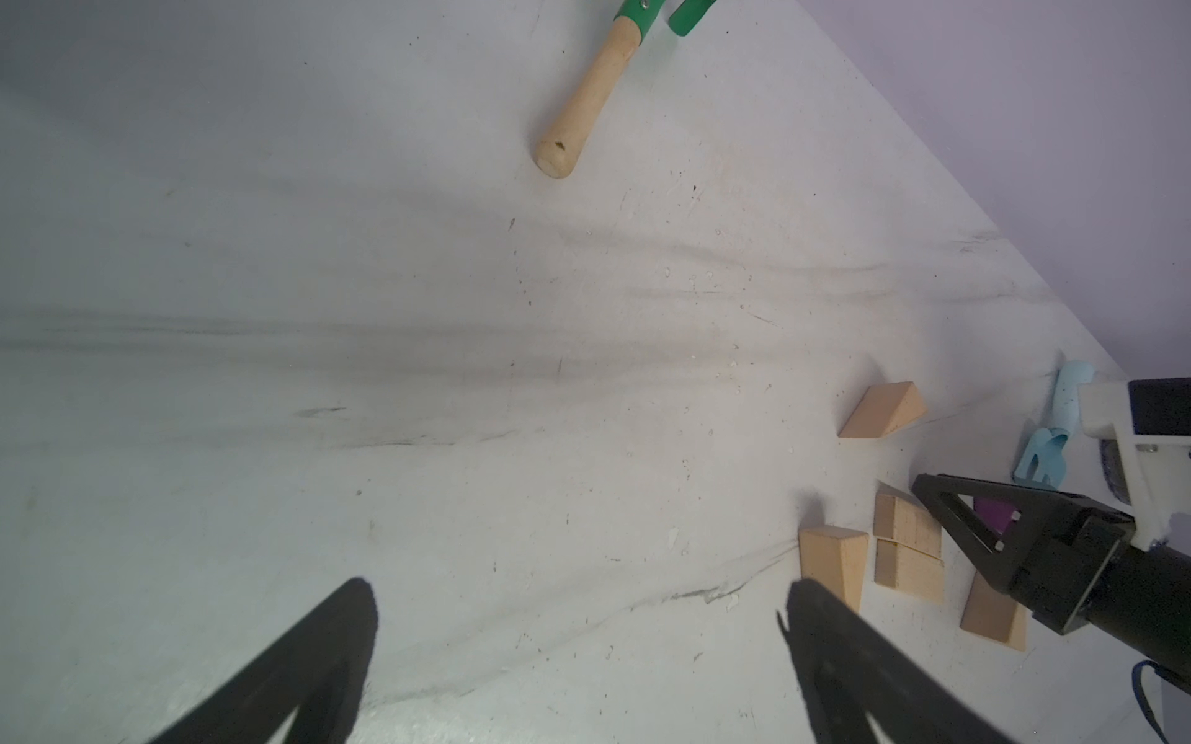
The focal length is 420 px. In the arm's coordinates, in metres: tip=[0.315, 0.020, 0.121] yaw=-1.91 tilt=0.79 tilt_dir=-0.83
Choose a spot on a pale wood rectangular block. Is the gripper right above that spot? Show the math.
Pale wood rectangular block: pixel (994, 615)
Spot straight below the gripper: (485, 533)
Gap right in the image ≈ 0.397 m
Gap up in the image ≈ -0.083 m
Image right, in the arm's axes = (cos(yaw), sin(yaw)) = (cos(-1.91), sin(-1.91)) = (-0.333, -0.943)
Image up, in the arm's axes = (-sin(yaw), cos(yaw)) = (0.943, -0.333)
Move = gap right × image right + gap up × image up = 0.397 × (-0.333, -0.943) + (-0.083) × (0.943, -0.333) = (-0.210, -0.347) m
Goal = tip + move = (0.315, 0.020) + (-0.210, -0.347) = (0.105, -0.327) m
Length of the move = √((-0.210)² + (-0.347)²) = 0.406 m
Lined up (within 0.02 m)? 0.406 ≥ 0.02, so no
